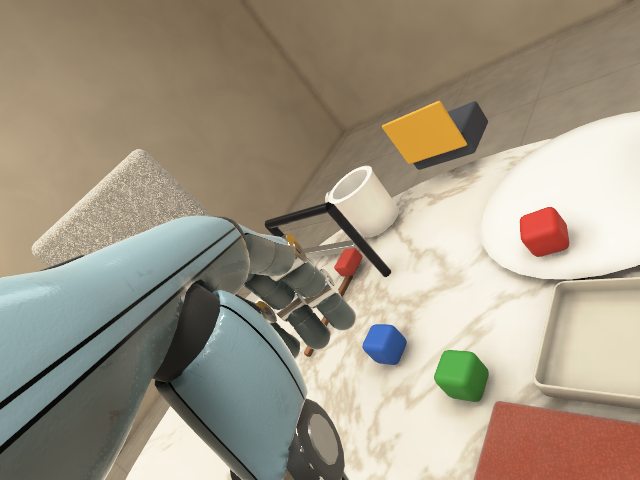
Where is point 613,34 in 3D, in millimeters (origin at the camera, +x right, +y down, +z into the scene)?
(1507, -1055, 2259)

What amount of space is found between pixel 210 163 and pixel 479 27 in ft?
6.62

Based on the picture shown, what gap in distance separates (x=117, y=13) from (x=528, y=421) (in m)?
3.33

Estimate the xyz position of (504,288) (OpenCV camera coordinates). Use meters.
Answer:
(0.219, 0.057, 0.522)

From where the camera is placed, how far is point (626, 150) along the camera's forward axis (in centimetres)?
51.8

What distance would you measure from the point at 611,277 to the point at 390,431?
0.28m

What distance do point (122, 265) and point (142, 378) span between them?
0.083 feet

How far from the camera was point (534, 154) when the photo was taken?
0.63m

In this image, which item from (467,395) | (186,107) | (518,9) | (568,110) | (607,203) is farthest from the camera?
(186,107)

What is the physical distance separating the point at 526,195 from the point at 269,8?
11.329 ft

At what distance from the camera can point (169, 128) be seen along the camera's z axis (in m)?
2.99

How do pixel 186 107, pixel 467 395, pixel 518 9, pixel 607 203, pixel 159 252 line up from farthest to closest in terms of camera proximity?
pixel 186 107
pixel 518 9
pixel 607 203
pixel 467 395
pixel 159 252

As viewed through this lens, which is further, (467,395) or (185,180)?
(185,180)

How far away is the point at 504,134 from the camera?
2266mm

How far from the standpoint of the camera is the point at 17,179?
2395 millimetres

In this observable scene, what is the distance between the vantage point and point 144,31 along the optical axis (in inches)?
116.79

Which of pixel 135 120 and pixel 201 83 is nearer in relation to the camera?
pixel 135 120

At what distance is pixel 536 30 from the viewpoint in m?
2.70

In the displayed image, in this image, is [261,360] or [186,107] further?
[186,107]

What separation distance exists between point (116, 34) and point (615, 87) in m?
2.85

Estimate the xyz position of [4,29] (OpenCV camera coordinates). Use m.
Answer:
(-1.753, -1.170, 2.446)

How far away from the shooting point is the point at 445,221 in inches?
27.31

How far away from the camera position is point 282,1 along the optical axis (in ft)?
11.05
